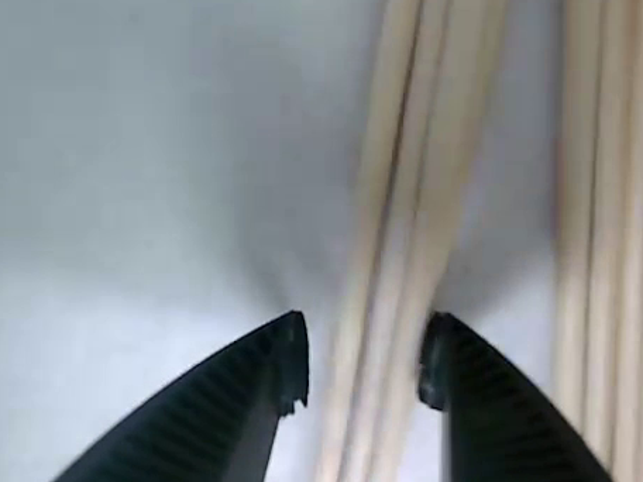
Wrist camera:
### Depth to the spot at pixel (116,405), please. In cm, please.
Close to 14.2 cm.

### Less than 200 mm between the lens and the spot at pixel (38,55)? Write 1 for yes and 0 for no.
1

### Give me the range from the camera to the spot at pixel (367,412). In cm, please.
14.2 cm, roughly.

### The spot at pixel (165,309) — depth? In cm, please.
13.4 cm or so.

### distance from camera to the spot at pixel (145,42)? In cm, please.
Roughly 11.5 cm.

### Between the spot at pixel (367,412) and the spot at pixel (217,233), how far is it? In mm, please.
Estimated: 52 mm.

